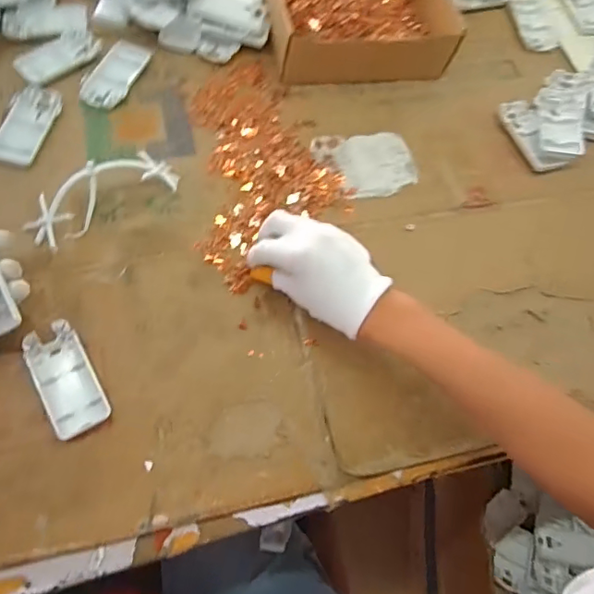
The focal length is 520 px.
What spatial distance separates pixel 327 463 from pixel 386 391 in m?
0.084

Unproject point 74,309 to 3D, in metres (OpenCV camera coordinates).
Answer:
(-0.202, 0.011, 0.454)

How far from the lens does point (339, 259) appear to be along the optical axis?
0.431 meters

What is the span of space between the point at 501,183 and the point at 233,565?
488 millimetres

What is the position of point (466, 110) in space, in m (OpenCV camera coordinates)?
(0.195, -0.219, 0.614)

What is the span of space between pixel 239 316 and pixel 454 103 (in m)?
0.368

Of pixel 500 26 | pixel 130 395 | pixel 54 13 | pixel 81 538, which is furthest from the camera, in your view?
pixel 500 26

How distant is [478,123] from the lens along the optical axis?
0.609 meters

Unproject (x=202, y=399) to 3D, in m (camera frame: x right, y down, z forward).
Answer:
(-0.083, 0.088, 0.451)

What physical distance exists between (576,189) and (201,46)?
44.8 cm

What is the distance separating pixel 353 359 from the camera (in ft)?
1.623

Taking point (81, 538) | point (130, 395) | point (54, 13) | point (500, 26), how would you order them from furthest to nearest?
1. point (500, 26)
2. point (54, 13)
3. point (130, 395)
4. point (81, 538)

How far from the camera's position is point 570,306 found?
557mm

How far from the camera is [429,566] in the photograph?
75.5 centimetres

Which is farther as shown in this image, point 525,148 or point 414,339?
point 525,148

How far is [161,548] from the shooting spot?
412mm

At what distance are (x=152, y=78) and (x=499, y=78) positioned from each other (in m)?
0.418

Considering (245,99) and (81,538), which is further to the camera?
(245,99)

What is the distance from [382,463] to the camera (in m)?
0.469

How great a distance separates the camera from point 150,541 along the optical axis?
0.411 m

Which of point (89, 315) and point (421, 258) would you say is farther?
point (421, 258)

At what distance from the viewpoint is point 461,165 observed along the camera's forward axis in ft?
1.923

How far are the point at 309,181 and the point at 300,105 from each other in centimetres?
10.4
